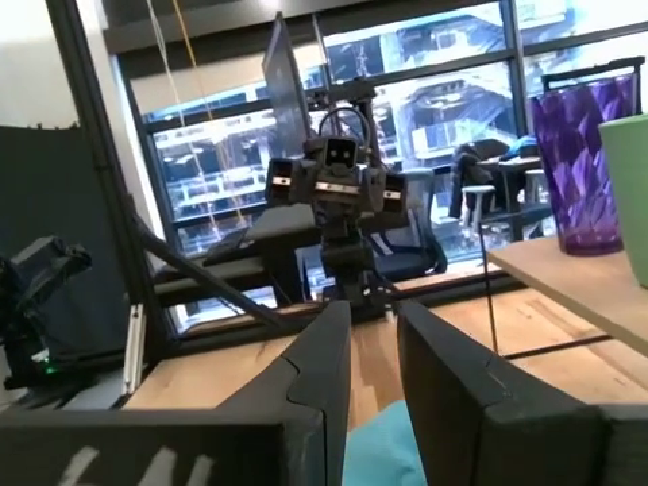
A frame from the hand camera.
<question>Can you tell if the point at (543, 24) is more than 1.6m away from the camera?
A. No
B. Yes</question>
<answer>B</answer>
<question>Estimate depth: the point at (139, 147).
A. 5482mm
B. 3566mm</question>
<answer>B</answer>
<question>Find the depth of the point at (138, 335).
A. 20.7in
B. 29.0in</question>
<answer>B</answer>
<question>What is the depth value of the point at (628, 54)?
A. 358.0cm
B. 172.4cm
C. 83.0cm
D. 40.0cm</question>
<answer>A</answer>
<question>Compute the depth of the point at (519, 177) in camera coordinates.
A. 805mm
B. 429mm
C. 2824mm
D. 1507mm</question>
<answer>C</answer>
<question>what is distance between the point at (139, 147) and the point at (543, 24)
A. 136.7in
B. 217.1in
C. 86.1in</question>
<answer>A</answer>
